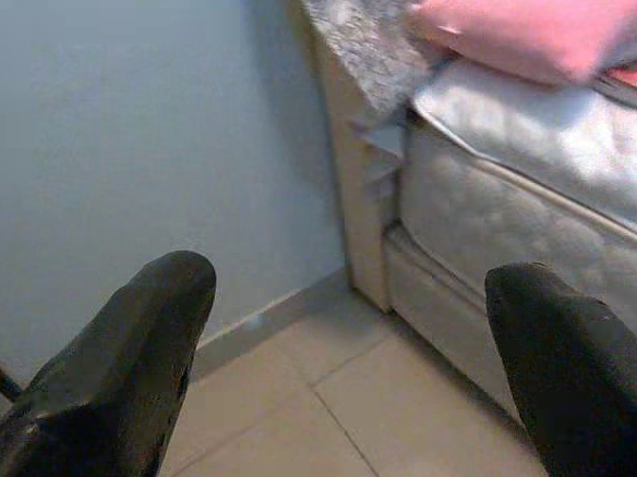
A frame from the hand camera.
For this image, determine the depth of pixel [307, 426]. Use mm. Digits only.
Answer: 895
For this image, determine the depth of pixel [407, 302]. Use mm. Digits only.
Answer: 905
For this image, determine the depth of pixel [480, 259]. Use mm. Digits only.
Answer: 665
